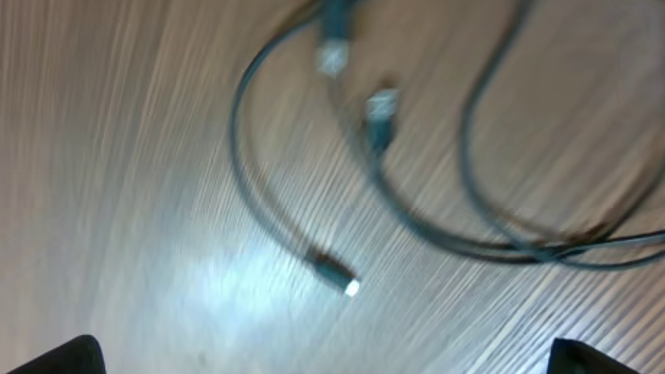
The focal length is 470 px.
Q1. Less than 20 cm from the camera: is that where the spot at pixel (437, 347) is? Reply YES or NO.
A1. NO

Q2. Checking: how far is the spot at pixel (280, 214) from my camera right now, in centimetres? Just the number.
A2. 30

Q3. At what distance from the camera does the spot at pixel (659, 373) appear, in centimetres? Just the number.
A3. 28

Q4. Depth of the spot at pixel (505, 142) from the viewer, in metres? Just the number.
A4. 0.25

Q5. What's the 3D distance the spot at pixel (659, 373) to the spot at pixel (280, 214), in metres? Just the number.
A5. 0.25

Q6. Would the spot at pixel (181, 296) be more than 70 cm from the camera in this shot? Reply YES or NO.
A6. NO

